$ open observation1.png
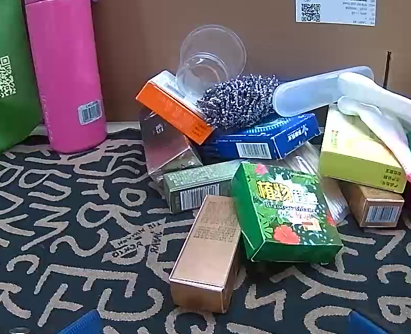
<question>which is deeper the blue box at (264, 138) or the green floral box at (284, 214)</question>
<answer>The blue box</answer>
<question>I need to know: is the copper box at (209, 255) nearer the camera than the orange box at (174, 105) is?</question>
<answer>Yes</answer>
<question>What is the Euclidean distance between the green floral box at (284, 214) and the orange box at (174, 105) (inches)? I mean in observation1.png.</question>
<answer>5.2 in</answer>
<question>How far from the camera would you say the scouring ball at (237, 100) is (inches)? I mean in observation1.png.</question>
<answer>11.6 in</answer>
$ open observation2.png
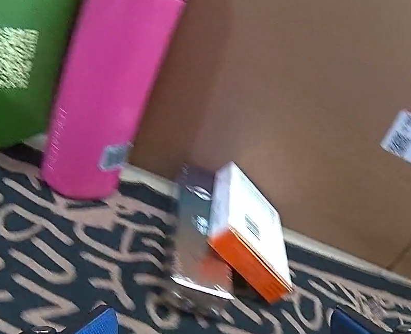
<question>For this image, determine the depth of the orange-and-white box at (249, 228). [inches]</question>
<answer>9.7 in</answer>
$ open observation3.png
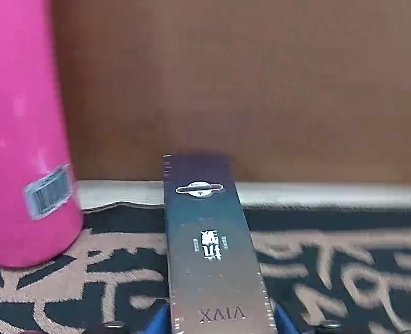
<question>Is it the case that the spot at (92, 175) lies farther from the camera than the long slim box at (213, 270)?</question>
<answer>Yes</answer>
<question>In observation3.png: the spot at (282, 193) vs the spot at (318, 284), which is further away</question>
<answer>The spot at (282, 193)</answer>
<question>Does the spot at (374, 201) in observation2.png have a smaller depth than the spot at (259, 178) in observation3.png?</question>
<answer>No</answer>
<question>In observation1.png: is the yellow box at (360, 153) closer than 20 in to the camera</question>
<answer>Yes</answer>
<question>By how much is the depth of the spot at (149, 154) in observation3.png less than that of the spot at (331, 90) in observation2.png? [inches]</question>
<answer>2.3 in</answer>
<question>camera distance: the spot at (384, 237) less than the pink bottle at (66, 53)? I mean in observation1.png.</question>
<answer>Yes</answer>
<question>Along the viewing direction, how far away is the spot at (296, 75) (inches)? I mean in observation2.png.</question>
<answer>11.3 in</answer>
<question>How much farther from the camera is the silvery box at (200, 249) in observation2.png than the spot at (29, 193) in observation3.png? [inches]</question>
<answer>3.1 in</answer>
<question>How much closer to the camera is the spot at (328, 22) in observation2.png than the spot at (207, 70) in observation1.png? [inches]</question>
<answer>2.7 in</answer>
